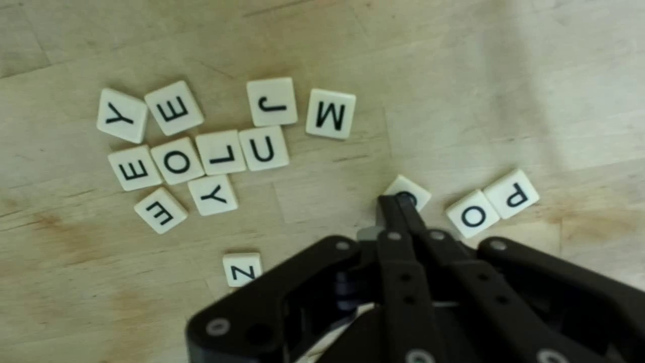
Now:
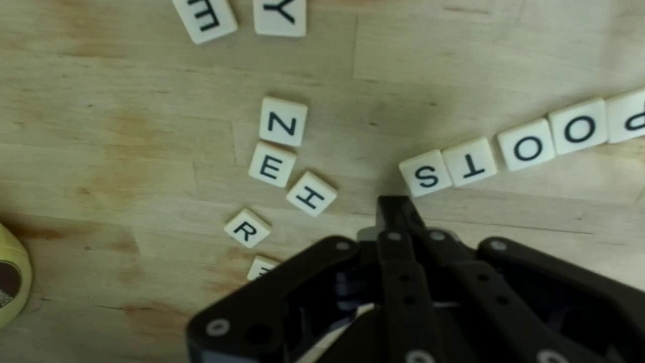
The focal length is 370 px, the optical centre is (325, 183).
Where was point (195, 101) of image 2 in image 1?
[173, 271]
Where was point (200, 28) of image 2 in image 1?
[160, 223]
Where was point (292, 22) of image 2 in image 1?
[225, 201]
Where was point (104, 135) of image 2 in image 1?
[110, 315]
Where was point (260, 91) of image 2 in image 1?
[219, 251]
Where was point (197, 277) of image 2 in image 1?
out of view
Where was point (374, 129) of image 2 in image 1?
hidden
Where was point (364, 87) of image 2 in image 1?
[296, 228]
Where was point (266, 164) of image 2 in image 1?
hidden
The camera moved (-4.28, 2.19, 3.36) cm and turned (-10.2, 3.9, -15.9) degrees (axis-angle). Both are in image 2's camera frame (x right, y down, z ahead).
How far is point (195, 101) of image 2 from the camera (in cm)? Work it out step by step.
Same point in image 1: (173, 271)
Lens distortion: small
Corrected for the turn = (173, 271) rotated by (10.2, -3.9, 15.9) degrees = (136, 157)
Parallax in x = 136 − 195 = -59 px
Pixels from centre = 136 − 325 = -189 px
Depth = (focal length × move right − pixels from centre × move ahead) ÷ parallax = (370 × (-4.28) − (-189) × 3.36) ÷ (-59) = (-1583.6 − (-635.04)) ÷ (-59) = -948.56 ÷ (-59) = 16.1 cm
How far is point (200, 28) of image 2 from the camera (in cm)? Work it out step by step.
Same point in image 1: (160, 223)
Lens distortion: small
Corrected for the turn = (160, 223) rotated by (10.2, -3.9, 15.9) degrees = (132, 106)
Parallax in y = 106 − 28 = 78 px
Pixels from centre = 106 − 183 = -77 px
Depth = (focal length × move down − pixels from centre × move ahead) ÷ parallax = (370 × 2.19 − (-77) × 3.36) ÷ 78 = (810.3 − (-258.72)) ÷ 78 = 1069.02 ÷ 78 = 13.7 cm
